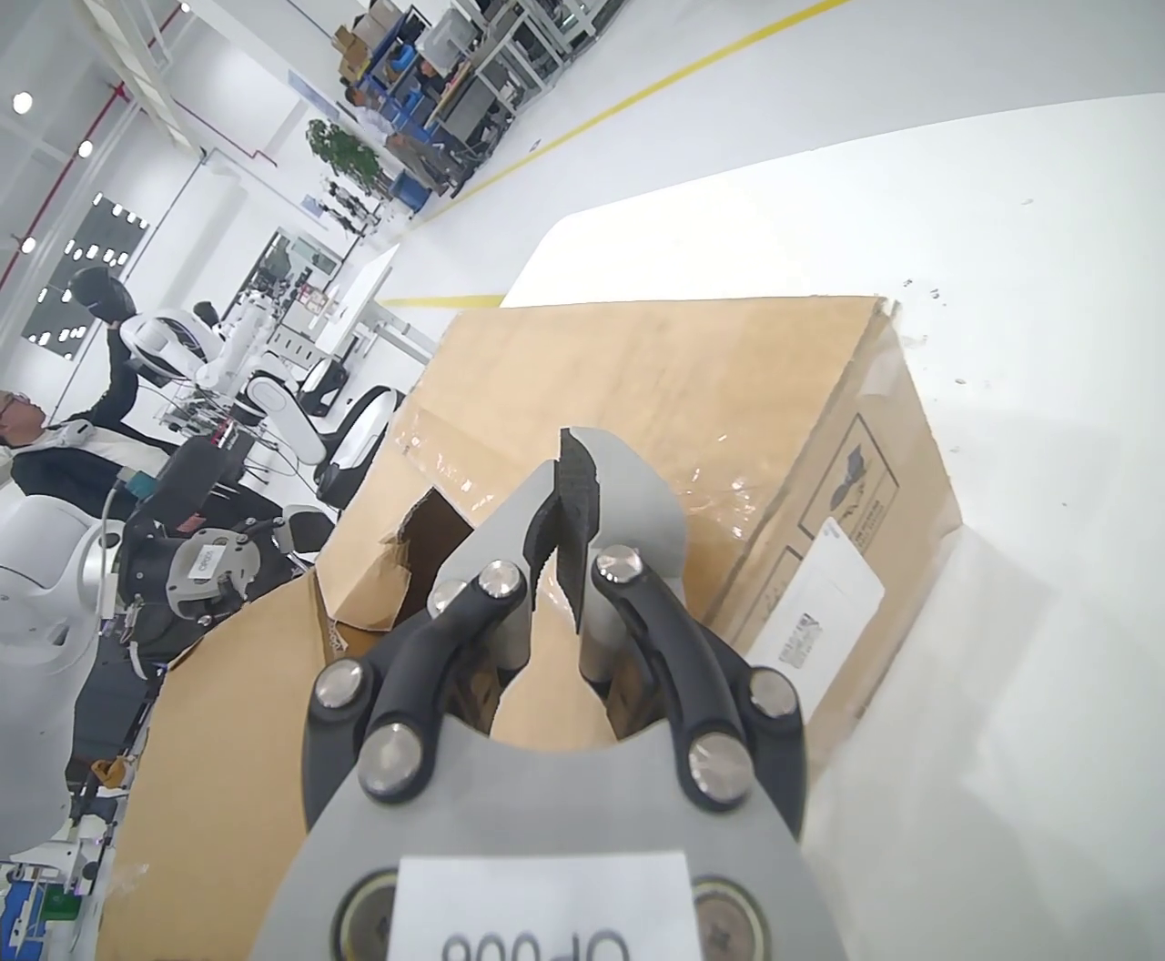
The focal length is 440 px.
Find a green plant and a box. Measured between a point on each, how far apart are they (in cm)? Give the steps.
Green plant: pixel (333, 145), depth ~ 492.1 cm
Box: pixel (758, 379), depth ~ 11.9 cm
Offset in the image plane ~ 465.0 cm
Depth offset = 492.1 - 11.9 = 480.2 cm
Distance = sqrt(offset in the image plane**2 + depth offset**2) = sqrt(465.0**2 + 480.2**2) = 668.4 cm
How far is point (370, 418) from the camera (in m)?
2.106
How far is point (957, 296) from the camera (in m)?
0.232
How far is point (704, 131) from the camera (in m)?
1.702
